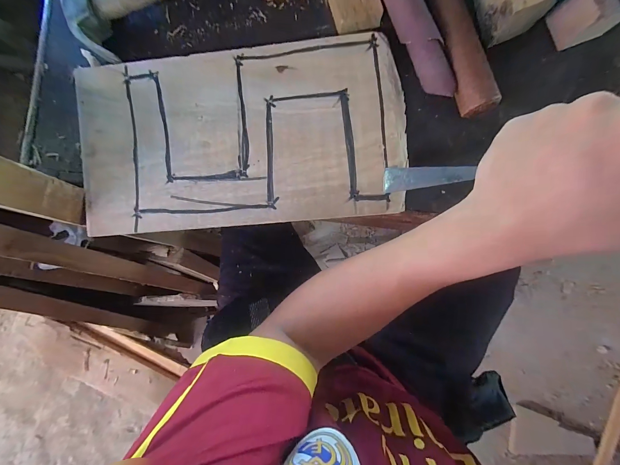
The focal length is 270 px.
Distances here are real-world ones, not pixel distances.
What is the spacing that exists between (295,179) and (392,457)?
25.9 centimetres

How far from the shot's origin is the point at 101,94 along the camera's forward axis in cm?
28.6

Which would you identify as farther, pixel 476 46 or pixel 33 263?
pixel 33 263

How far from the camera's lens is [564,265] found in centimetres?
90.9

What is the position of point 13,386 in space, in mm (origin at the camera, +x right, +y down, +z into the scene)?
(-1144, 592, 1046)

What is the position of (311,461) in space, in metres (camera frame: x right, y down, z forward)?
(0.001, 0.146, 0.172)

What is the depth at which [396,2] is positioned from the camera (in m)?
0.252

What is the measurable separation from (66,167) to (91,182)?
0.175 ft

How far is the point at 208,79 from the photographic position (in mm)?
277

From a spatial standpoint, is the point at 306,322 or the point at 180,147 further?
the point at 180,147

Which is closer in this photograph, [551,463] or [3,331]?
[551,463]

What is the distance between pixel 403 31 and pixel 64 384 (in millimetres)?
1515

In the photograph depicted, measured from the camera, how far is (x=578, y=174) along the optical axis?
13.6 centimetres

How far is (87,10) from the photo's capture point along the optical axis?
0.279 meters

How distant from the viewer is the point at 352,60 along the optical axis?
26.2 cm

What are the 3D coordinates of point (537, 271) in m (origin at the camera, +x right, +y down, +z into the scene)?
(0.786, 0.134, 0.936)

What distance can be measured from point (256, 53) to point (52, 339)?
129.3 centimetres

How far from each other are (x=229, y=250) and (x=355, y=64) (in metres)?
0.337

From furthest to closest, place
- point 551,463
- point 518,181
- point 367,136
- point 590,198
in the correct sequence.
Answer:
point 551,463 > point 367,136 > point 518,181 > point 590,198

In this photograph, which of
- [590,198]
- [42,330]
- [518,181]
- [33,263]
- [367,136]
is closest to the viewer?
[590,198]

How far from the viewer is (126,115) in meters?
0.283

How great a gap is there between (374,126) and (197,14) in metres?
0.232

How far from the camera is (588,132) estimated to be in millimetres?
133
